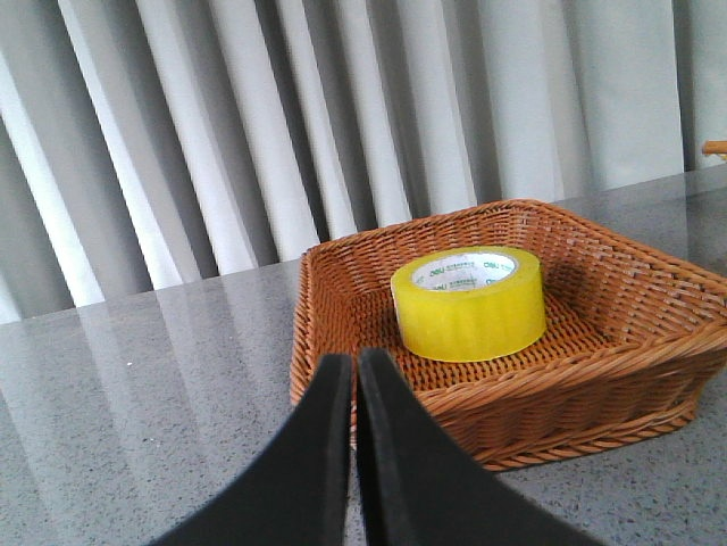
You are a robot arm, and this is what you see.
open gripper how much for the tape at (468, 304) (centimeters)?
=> 10.9 cm
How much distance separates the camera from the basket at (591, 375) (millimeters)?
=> 256 mm
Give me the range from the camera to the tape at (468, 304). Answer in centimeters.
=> 37.7 cm
